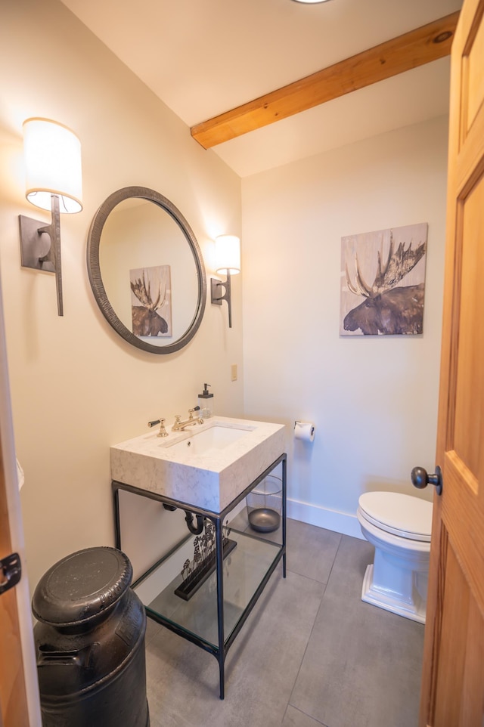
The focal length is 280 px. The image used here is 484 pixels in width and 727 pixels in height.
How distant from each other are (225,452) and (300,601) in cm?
99

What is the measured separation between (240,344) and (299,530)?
144 centimetres

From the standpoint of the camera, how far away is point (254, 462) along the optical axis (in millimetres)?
1293

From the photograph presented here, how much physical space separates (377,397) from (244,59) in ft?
6.21

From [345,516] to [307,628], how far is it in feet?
2.57

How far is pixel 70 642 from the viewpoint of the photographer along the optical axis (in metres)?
0.77

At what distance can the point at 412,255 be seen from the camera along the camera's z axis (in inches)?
65.5

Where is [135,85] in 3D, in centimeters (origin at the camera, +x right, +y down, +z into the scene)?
(-49, -129, 132)

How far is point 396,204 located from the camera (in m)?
1.70

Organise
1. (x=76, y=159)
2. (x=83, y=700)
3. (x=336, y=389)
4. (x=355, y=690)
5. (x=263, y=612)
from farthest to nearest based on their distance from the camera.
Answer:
(x=336, y=389) > (x=263, y=612) > (x=355, y=690) > (x=76, y=159) > (x=83, y=700)

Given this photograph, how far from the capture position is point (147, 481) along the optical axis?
1184 millimetres

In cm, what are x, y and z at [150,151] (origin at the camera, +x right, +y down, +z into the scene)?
(-45, -105, 141)

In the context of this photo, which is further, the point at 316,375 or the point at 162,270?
the point at 316,375

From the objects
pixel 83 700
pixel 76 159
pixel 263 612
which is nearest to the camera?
pixel 83 700

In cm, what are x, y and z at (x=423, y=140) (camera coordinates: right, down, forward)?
(103, -126, 162)

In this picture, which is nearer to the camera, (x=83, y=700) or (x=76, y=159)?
(x=83, y=700)

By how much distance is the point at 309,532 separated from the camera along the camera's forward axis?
2.03 meters

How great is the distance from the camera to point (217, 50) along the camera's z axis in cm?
123

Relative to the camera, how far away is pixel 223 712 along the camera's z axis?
1.04 meters

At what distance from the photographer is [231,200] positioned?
205 centimetres

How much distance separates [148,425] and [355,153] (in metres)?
2.05

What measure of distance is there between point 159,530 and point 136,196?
66.4 inches

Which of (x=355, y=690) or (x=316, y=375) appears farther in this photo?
(x=316, y=375)
